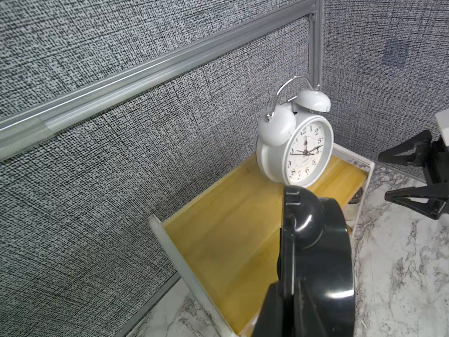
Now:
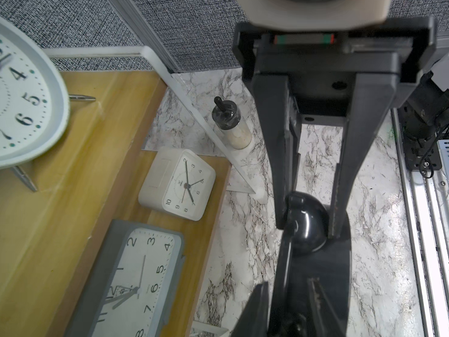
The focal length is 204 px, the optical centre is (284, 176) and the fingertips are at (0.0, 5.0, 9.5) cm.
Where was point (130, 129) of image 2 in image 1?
[346, 194]
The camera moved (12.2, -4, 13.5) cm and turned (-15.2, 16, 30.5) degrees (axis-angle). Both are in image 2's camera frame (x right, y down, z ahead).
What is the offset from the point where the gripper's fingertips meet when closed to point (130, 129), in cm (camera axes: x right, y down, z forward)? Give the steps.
Match in image 1: (346, 194)
Lens distortion: small
Without the rotation = (346, 194) rotated by (15.2, -16, -30.5) degrees = (277, 123)
Disparity in x = 277 − 130 = 147 px
Pixels from centre = 277 − 284 = -7 px
Depth = (focal length × move right − pixels from centre × move ahead) / disparity = (204 × 12.2 − (-7) × 13.5) / 147 = (2488.8 − (-94.5)) / 147 = 2583.3 / 147 = 17.6 cm
Right of the camera ≈ -13.3 cm
Down from the camera ≈ -3.8 cm
From the fingertips = (right, down, depth) − fingertips = (-13.3, -3.8, 17.6) − (0.0, 5.0, 9.5) = (-13.3, -8.8, 8.1) cm
If I closed now, would that point be between the fingertips? no
